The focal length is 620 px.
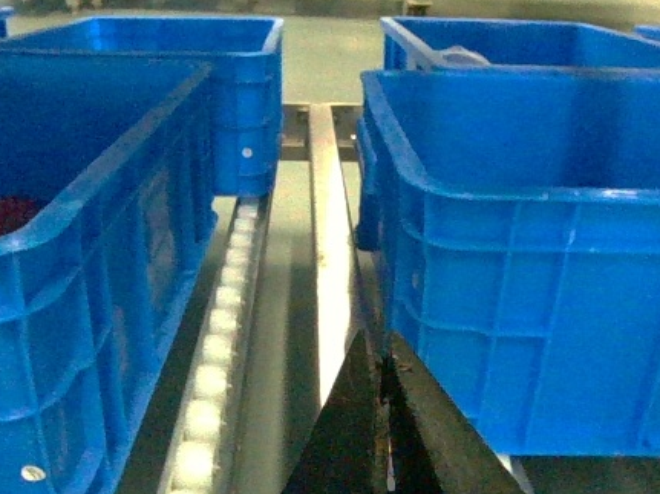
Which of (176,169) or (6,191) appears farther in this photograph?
(6,191)

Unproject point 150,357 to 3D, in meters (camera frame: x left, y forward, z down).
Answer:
(0.114, 0.396, 0.070)

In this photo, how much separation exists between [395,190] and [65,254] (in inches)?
6.47

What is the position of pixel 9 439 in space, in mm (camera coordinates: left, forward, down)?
(133, 258, 80)

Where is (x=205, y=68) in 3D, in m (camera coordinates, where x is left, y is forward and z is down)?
(0.116, 0.570, -0.168)

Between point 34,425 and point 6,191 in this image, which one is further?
point 6,191

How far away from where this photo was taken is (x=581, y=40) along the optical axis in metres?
1.003

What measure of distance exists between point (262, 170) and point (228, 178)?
0.039 m

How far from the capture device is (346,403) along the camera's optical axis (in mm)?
82

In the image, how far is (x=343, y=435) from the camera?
81mm

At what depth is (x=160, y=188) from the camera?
41.4 centimetres

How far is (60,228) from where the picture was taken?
23.3 centimetres

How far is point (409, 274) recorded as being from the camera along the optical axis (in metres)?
0.327

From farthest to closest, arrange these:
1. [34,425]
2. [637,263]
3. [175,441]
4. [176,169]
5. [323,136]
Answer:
[323,136], [176,169], [175,441], [637,263], [34,425]

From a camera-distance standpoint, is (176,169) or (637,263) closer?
(637,263)

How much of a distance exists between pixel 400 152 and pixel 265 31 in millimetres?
716

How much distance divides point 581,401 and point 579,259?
9.2cm

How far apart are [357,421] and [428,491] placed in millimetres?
12

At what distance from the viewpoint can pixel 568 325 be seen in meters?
0.319

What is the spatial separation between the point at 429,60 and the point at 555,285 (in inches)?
15.34

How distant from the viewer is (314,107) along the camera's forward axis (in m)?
1.044

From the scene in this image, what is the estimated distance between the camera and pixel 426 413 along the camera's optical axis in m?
0.083

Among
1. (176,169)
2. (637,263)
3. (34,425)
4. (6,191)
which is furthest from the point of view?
(6,191)
